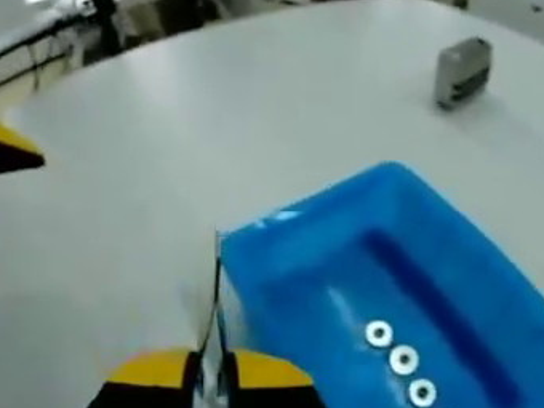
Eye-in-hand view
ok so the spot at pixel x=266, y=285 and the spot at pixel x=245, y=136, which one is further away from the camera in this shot The spot at pixel x=245, y=136
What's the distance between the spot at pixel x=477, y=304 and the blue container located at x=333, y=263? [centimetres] 9.5 centimeters
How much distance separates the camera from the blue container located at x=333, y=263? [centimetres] 21.2 centimeters
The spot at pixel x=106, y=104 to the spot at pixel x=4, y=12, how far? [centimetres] 387.7 centimeters
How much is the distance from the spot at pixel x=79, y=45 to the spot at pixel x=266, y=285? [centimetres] 224.6 centimeters
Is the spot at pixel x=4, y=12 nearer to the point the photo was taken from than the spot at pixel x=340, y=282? No
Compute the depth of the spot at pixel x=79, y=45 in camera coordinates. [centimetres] 175.6 centimeters
